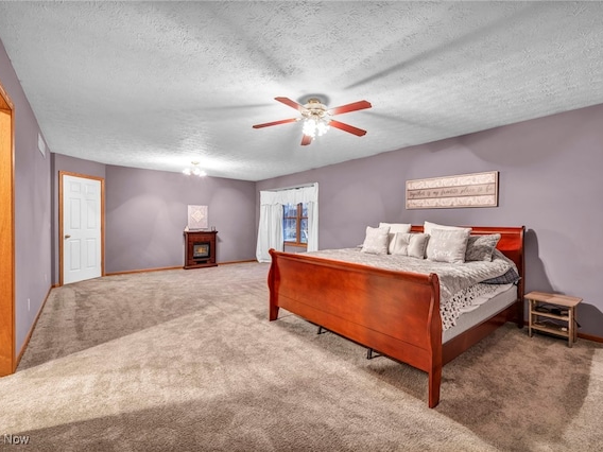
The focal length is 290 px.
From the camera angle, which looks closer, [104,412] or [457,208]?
[104,412]

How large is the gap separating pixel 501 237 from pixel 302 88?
9.67 feet

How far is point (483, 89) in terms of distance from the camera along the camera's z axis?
2.62 meters

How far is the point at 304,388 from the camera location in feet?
6.82

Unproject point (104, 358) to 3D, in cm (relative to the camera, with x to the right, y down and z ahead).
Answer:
(-170, 115, 255)

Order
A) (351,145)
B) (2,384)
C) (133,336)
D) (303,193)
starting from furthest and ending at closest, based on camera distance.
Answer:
(303,193)
(351,145)
(133,336)
(2,384)

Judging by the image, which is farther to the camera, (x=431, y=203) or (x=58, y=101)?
(x=431, y=203)

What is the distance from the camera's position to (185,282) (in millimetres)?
5584

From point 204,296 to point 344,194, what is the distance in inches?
126

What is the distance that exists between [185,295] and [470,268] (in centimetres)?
401

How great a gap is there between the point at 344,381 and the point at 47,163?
17.6 ft

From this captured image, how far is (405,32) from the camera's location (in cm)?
185

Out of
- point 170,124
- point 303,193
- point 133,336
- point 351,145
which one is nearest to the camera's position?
point 133,336

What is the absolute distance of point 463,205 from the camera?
392 cm

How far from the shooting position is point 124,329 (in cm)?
322

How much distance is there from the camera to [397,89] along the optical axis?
265 centimetres

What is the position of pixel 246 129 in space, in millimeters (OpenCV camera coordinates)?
(-721, -1280, 3862)

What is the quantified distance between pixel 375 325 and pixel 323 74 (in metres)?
2.10

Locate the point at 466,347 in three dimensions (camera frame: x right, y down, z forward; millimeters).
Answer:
(1391, 1021, 2377)

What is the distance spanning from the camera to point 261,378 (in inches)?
87.5

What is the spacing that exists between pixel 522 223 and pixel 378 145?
2254mm

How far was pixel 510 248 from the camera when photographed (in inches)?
132

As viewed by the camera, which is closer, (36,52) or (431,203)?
(36,52)
